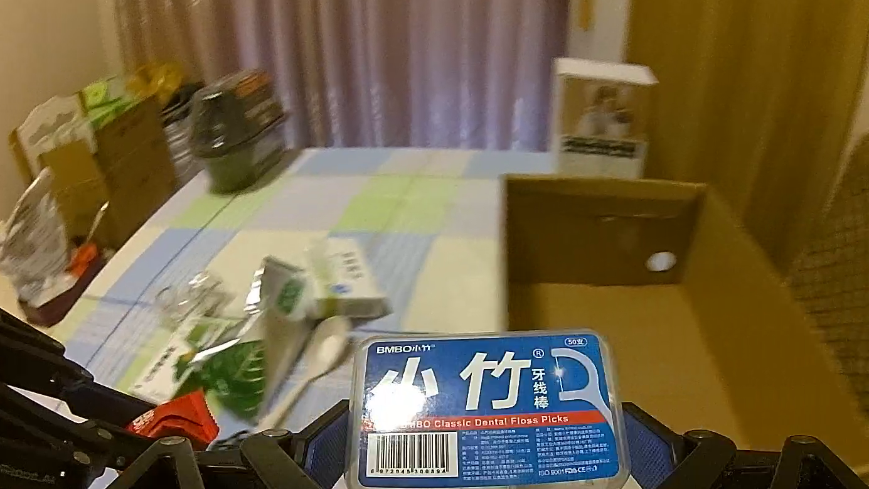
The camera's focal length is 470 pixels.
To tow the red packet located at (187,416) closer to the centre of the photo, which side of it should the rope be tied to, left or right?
right
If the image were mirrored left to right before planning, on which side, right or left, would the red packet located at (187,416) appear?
right
